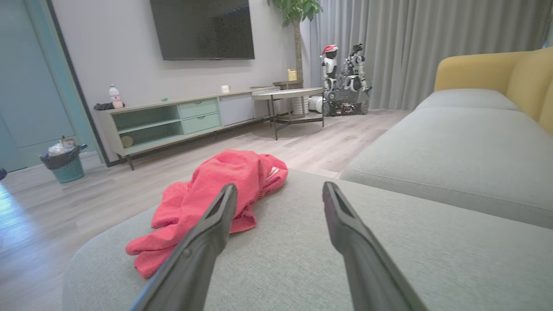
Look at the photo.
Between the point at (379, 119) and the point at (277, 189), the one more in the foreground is the point at (277, 189).
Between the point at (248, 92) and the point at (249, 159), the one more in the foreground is the point at (249, 159).
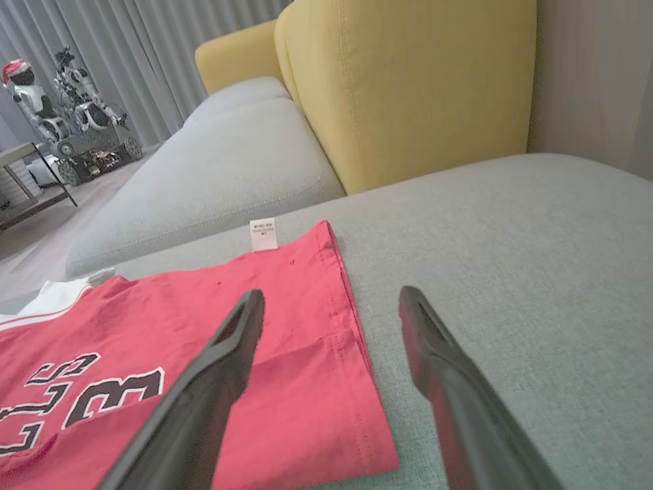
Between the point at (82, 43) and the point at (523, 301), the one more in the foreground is the point at (523, 301).
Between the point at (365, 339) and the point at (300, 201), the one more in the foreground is the point at (365, 339).
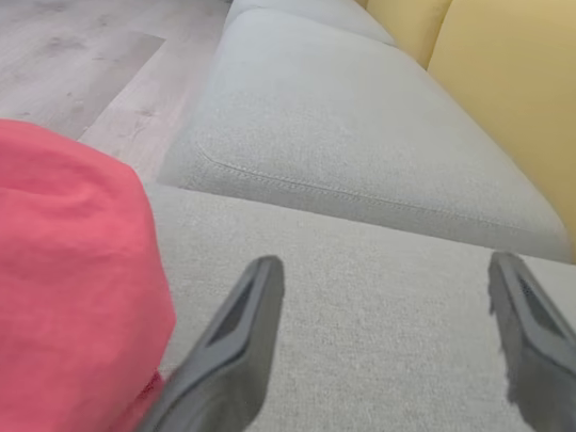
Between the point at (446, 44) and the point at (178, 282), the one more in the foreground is the point at (178, 282).
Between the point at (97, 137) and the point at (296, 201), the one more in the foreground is the point at (296, 201).
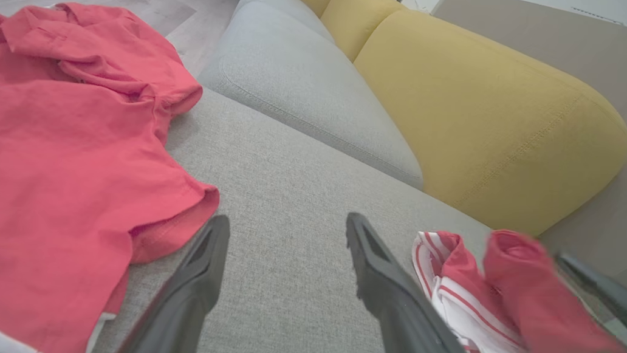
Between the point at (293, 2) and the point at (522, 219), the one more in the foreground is the point at (522, 219).
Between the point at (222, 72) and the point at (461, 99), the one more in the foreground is the point at (222, 72).
